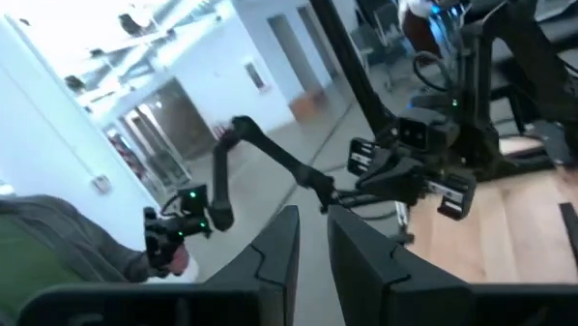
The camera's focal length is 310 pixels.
### Does pixel (134,93) lie beyond 8.8 m of the camera? Answer yes or no.
no

### Does pixel (80,73) lie beyond 2 m of the camera? Answer yes or no.
yes

### Does pixel (390,158) lie beyond 0.21 m of the camera? Answer yes or no.
yes

